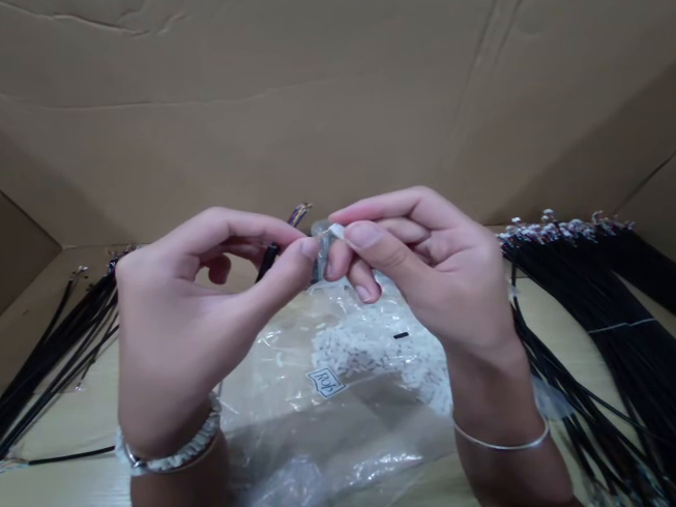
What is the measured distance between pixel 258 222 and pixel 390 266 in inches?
2.59

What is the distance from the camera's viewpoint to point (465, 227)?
0.501 feet

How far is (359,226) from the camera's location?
150 millimetres

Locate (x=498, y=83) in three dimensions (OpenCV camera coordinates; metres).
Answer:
(0.208, -0.295, 0.458)

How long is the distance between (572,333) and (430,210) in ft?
1.48

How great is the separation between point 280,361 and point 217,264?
287 millimetres

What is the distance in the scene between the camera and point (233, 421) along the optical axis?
0.34 metres

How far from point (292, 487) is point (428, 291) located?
0.30 m

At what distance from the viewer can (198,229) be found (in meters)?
0.13

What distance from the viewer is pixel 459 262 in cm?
15.6

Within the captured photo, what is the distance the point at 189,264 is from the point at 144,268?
1.6 centimetres

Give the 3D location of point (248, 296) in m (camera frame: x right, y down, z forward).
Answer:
(-0.037, 0.024, 0.131)

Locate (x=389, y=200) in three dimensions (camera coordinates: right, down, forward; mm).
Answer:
(23, -32, 153)

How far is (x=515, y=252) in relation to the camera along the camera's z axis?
57.3cm

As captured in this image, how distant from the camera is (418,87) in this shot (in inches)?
17.65

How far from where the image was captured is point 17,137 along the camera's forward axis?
41.9 centimetres

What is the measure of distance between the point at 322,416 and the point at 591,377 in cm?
32.8

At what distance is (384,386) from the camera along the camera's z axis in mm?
387
